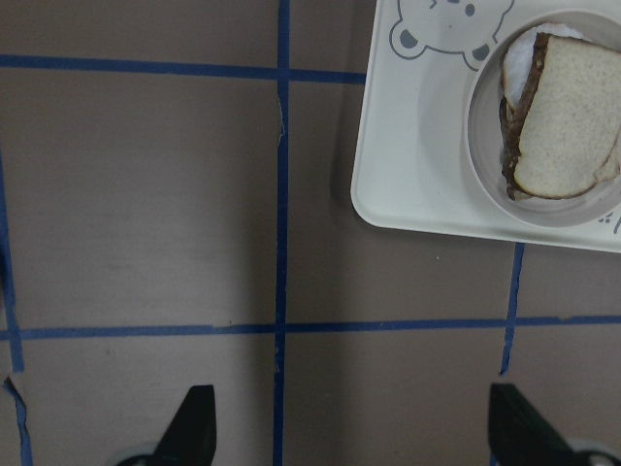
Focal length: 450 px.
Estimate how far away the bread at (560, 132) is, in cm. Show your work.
Real span ≈ 13.9 cm
Edge pixels: (560, 37), (560, 198)
Span in pixels = 198 - 37 = 161 px
Distance = focal length · real span / span in pixels = 450 · 13.9 / 161 = 38.9 cm
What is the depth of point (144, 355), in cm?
42.2
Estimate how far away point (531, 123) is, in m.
0.382
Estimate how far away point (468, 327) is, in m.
0.462
